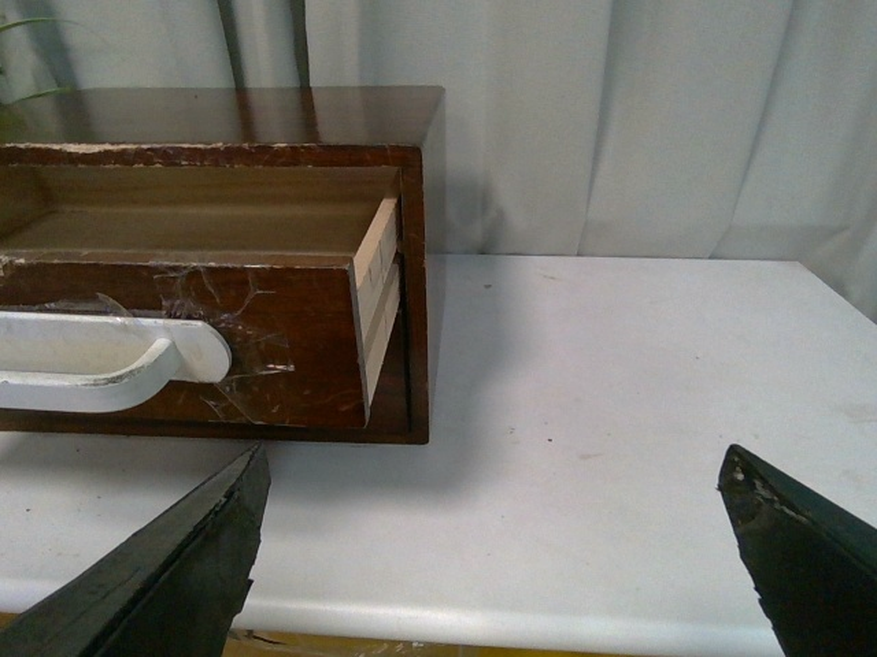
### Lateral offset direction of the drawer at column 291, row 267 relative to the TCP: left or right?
left

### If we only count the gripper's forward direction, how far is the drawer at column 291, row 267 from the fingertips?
11.0 centimeters

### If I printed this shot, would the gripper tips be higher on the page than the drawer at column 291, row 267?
no

